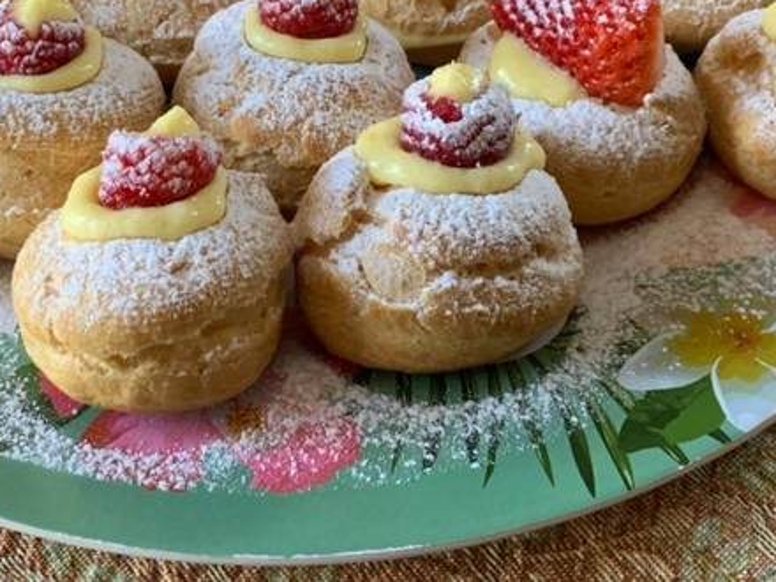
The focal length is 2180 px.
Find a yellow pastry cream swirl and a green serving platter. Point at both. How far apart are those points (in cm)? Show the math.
Yellow pastry cream swirl: pixel (438, 173), depth: about 46.4 cm
Green serving platter: pixel (311, 417), depth: about 45.8 cm
Offset in the image plane: about 5.8 cm
Depth offset = 46.4 - 45.8 = 0.6 cm
Total distance = sqrt(offset in the image plane^2 + depth offset^2) = sqrt(5.8^2 + 0.6^2) = 5.8 cm
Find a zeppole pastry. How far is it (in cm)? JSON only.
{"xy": [438, 237], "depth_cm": 45.5}
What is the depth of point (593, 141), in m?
0.499
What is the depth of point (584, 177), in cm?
49.9
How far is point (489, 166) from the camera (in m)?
0.467
